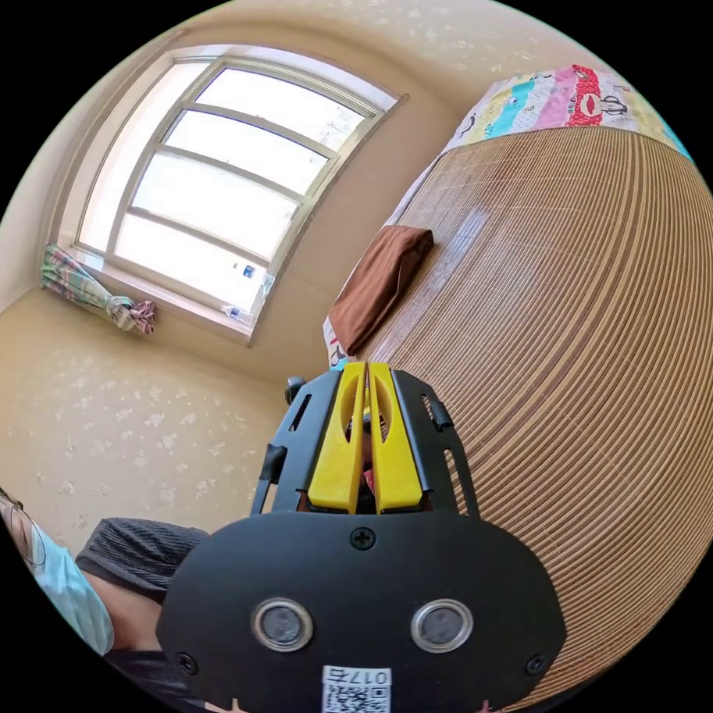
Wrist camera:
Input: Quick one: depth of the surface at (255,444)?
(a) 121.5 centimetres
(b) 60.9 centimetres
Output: (a) 121.5 centimetres
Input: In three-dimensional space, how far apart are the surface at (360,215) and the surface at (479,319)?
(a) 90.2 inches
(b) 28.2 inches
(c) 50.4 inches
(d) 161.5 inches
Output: (c) 50.4 inches
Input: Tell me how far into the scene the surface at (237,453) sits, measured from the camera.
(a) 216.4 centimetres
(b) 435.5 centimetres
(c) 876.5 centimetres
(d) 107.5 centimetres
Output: (d) 107.5 centimetres
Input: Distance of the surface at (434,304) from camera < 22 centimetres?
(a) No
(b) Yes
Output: (a) No
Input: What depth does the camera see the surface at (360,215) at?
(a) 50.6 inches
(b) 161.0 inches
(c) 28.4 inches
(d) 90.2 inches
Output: (a) 50.6 inches
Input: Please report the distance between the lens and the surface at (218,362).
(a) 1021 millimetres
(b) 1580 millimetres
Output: (b) 1580 millimetres
